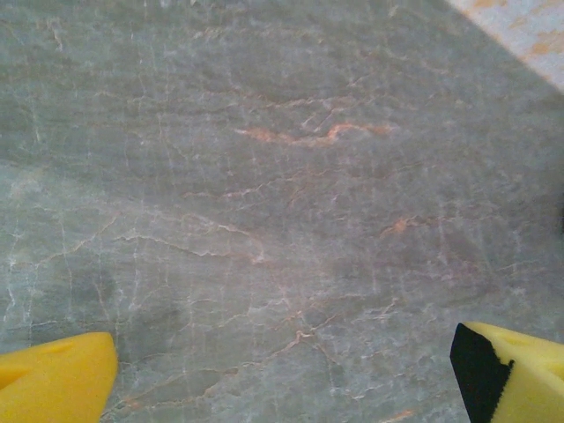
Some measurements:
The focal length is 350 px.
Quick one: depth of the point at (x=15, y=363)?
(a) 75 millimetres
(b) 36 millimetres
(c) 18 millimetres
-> (a) 75 millimetres
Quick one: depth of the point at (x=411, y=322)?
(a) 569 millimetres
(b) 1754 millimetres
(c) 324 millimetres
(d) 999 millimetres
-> (c) 324 millimetres
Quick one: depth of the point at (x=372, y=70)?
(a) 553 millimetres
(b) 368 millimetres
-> (b) 368 millimetres
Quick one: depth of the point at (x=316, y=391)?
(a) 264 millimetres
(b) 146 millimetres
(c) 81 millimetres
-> (a) 264 millimetres
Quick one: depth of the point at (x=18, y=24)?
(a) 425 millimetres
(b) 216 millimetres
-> (b) 216 millimetres
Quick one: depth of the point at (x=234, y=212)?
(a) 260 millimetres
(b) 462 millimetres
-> (a) 260 millimetres
